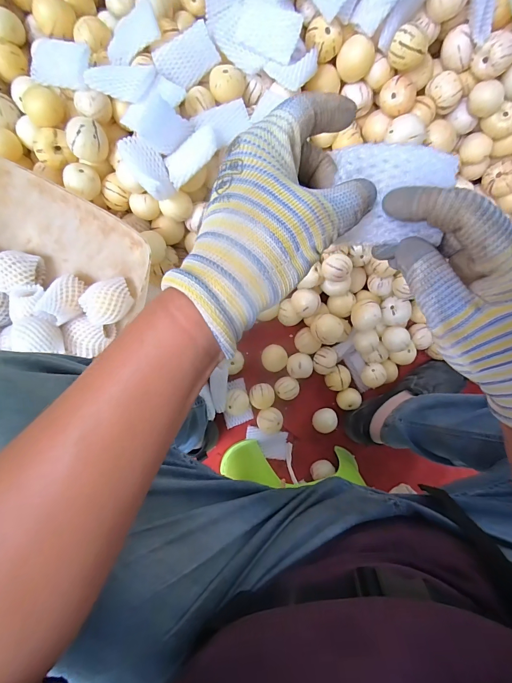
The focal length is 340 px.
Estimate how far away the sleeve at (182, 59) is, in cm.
47.0
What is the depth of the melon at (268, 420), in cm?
65.7
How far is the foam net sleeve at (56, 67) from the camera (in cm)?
46.8
